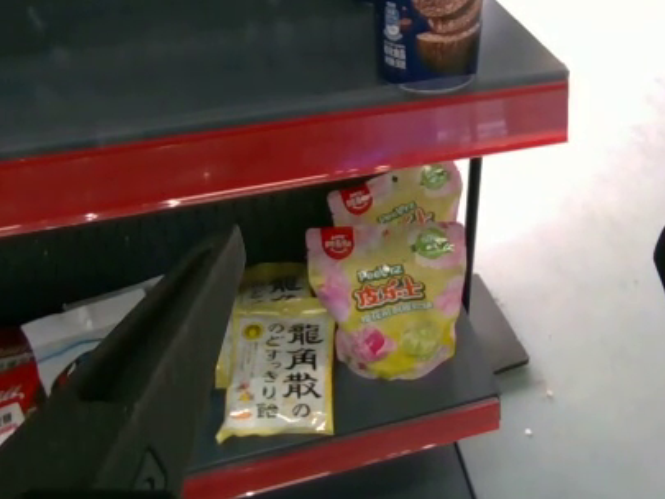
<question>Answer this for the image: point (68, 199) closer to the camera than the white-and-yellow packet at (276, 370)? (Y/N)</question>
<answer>Y.</answer>
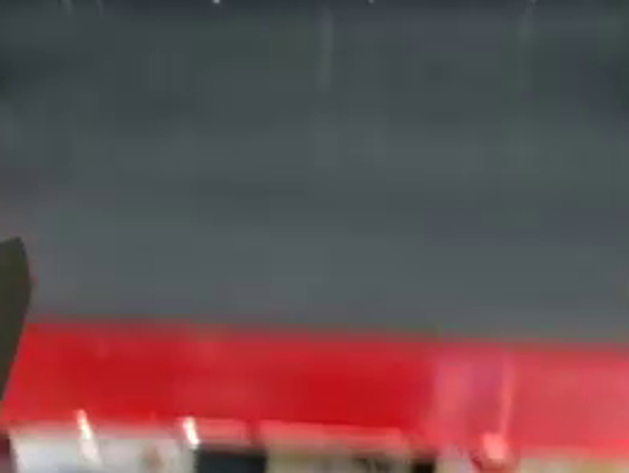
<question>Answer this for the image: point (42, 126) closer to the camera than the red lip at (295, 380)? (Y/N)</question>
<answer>N.</answer>
